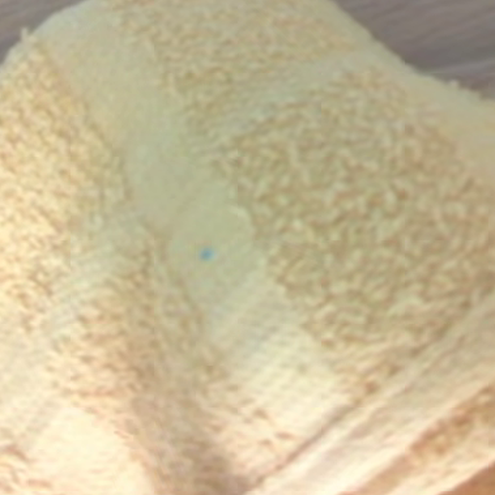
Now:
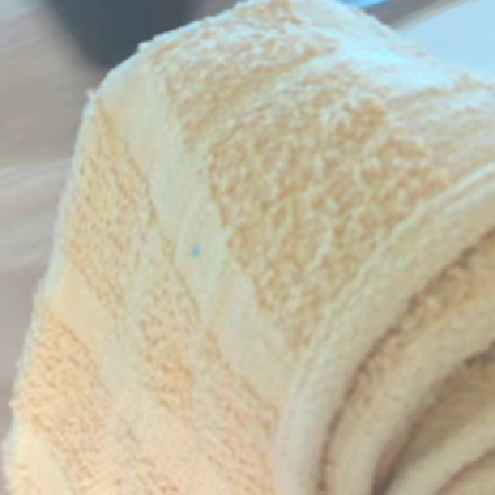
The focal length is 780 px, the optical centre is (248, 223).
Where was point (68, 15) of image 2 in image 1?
out of view
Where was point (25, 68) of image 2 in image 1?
out of view
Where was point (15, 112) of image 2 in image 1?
out of view
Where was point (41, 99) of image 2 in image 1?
out of view
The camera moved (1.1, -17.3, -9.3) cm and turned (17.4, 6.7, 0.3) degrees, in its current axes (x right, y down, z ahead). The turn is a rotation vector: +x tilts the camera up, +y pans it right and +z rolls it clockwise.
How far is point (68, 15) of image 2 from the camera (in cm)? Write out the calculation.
In image 1: out of view, so can't triangulate
Depth ≈ 35.3 cm
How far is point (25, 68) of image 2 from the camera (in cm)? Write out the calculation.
In image 1: out of view, so can't triangulate
Depth ≈ 39.0 cm
